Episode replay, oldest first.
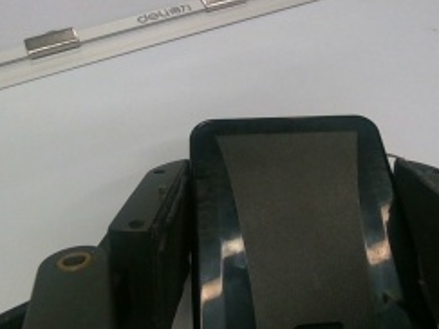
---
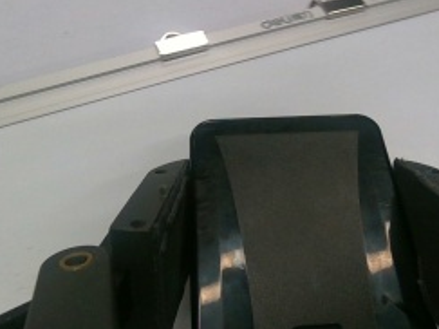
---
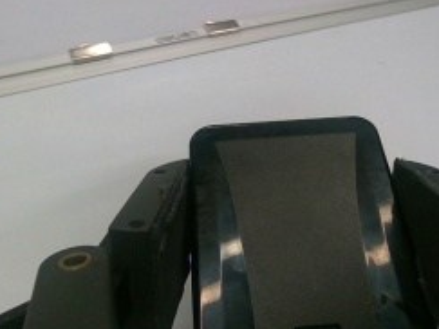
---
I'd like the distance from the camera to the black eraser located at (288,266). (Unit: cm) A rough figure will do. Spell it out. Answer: eight centimetres
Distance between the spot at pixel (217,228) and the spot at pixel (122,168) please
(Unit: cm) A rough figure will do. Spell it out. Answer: nine centimetres
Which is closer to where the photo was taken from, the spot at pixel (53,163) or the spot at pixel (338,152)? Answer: the spot at pixel (338,152)
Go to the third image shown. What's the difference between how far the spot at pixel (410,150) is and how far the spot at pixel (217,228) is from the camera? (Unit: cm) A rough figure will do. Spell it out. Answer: ten centimetres
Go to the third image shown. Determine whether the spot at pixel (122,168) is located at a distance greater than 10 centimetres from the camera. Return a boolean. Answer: true
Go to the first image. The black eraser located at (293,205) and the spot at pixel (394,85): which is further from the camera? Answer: the spot at pixel (394,85)
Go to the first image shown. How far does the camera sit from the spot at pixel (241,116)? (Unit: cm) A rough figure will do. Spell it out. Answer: fourteen centimetres
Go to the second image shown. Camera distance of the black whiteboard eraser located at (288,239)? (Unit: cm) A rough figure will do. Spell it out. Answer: eight centimetres
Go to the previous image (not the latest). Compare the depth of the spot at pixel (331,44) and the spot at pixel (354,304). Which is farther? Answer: the spot at pixel (331,44)
